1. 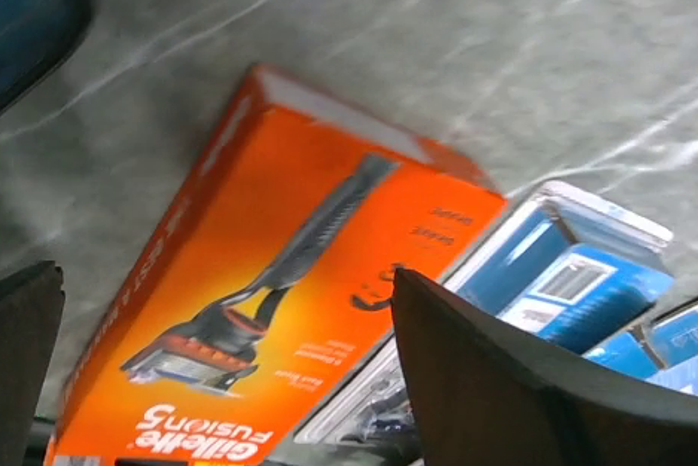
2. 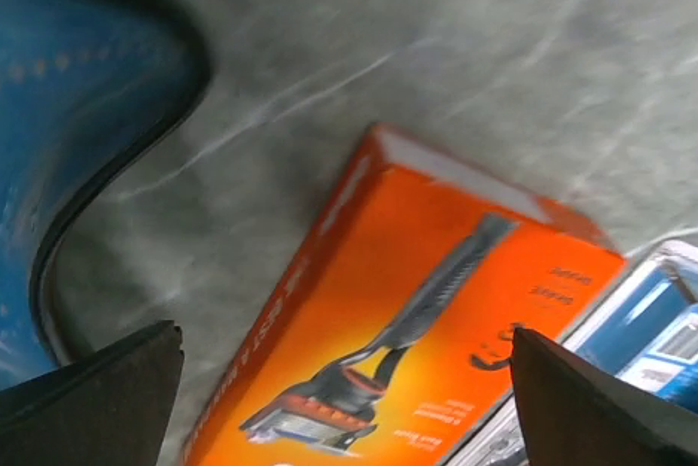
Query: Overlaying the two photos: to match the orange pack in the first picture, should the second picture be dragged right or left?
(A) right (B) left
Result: (B) left
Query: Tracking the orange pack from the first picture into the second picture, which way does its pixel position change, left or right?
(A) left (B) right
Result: (B) right
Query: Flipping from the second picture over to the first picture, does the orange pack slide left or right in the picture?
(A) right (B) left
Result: (B) left
